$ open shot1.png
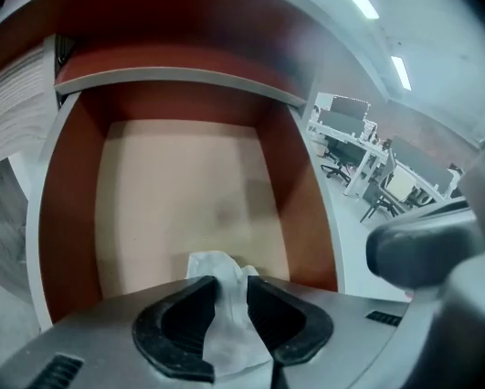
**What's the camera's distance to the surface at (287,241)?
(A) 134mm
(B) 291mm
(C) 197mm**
A

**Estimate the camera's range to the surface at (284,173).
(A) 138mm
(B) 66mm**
A

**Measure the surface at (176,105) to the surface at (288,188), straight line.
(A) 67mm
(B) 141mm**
B

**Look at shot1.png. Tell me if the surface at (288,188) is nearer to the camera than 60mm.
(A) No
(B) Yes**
A

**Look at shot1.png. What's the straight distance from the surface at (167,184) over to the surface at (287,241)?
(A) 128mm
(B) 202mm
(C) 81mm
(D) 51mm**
A

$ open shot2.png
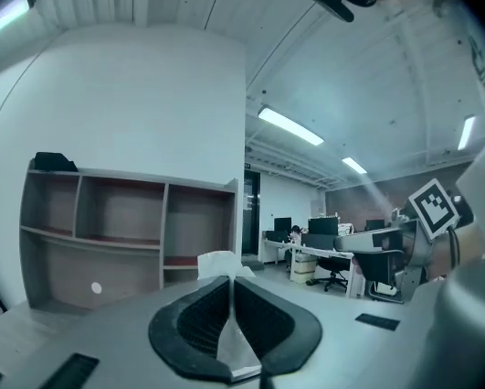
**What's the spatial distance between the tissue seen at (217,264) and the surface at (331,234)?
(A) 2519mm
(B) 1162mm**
A

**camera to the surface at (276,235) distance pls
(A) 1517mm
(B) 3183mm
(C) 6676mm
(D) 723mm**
B

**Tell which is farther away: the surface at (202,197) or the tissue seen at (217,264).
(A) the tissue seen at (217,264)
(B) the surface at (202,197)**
B

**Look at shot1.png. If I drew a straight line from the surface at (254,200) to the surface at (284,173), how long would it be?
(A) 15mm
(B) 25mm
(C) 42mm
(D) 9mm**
C

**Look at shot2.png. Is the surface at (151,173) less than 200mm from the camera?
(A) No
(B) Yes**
A

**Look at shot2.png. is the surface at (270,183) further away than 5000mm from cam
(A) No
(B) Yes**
A

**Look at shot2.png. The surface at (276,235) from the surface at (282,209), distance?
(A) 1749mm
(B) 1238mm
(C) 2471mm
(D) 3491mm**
B

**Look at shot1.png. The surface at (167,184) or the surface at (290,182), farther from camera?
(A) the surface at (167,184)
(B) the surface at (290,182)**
B

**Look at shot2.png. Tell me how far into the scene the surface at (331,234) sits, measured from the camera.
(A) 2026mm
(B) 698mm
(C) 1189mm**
A

